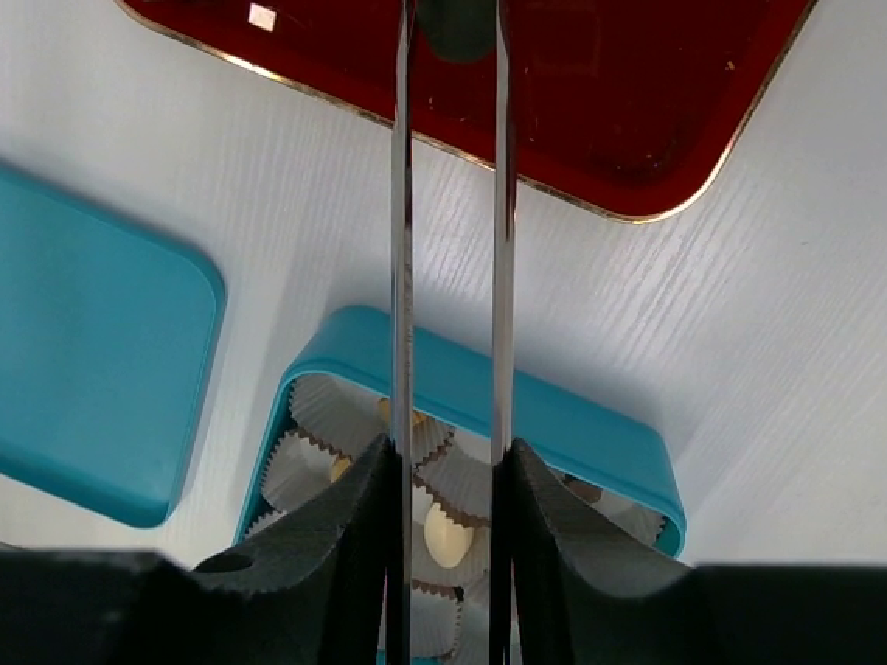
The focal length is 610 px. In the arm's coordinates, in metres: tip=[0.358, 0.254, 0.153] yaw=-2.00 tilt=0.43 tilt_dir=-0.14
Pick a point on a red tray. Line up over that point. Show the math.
Red tray: at (637, 92)
Going straight down, the gripper lands at: (496, 278)
Error right in the image ~ 0.051 m
Error up in the image ~ 0.076 m
Image right, in the arm's axes = (cos(yaw), sin(yaw)) = (cos(-2.00), sin(-2.00)) = (-0.416, -0.909)
Image up, in the arm's axes = (-sin(yaw), cos(yaw)) = (0.909, -0.416)
Move = error right * image right + error up * image up = 0.051 * (-0.416, -0.909) + 0.076 * (0.909, -0.416) = (0.048, -0.078) m
New position = tip + move = (0.358, 0.254) + (0.048, -0.078) = (0.406, 0.176) m
Distance to move = sqrt(0.048**2 + (-0.078)**2) = 0.092 m
Lined up already (within 0.02 m)? 0.092 >= 0.02, so no
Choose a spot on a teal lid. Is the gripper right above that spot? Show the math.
Teal lid: at (92, 314)
Going straight down, the gripper lands at: (496, 278)
Error right in the image ~ -0.202 m
Error up in the image ~ -0.028 m
Image right, in the arm's axes = (cos(yaw), sin(yaw)) = (cos(-2.00), sin(-2.00)) = (-0.416, -0.909)
Image up, in the arm's axes = (-sin(yaw), cos(yaw)) = (0.909, -0.416)
Move = error right * image right + error up * image up = -0.202 * (-0.416, -0.909) + (-0.028) * (0.909, -0.416) = (0.059, 0.195) m
New position = tip + move = (0.358, 0.254) + (0.059, 0.195) = (0.417, 0.449) m
Distance to move = sqrt(0.059**2 + 0.195**2) = 0.204 m
Lined up (within 0.02 m)? 0.204 >= 0.02, so no
